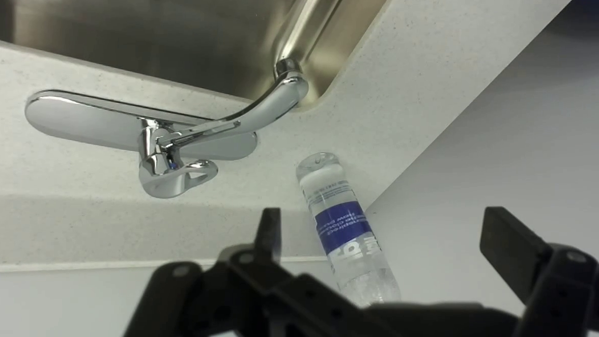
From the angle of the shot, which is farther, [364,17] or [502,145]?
[502,145]

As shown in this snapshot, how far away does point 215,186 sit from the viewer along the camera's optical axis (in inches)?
22.24

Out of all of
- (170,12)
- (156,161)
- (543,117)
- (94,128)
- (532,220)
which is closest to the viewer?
(156,161)

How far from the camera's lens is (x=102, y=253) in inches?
18.53

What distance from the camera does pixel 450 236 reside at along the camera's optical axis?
79.0 cm

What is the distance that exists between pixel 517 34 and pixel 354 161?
287mm

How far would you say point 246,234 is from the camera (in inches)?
23.72

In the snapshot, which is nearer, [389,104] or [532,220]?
[389,104]

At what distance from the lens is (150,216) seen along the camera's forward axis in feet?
1.75

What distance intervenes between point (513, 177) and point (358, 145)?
417mm

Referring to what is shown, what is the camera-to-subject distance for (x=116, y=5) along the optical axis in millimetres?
467

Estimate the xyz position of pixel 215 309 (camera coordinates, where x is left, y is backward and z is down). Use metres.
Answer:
(0.026, -0.113, 0.043)

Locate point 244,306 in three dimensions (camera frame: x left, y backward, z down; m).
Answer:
(0.017, -0.116, 0.043)

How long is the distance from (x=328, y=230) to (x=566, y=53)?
28.65 inches

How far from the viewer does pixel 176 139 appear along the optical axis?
1.283 feet

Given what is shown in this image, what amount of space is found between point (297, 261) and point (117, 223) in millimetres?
307

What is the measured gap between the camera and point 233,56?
1.827 feet

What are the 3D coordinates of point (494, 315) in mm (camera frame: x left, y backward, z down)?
(-49, -92, 37)

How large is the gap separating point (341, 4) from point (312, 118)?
15.8cm

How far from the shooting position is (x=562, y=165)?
0.74 m

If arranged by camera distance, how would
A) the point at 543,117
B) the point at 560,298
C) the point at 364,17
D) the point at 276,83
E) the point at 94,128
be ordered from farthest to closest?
the point at 543,117
the point at 364,17
the point at 94,128
the point at 276,83
the point at 560,298

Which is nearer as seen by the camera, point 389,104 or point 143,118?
point 143,118

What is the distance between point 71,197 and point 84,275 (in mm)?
107
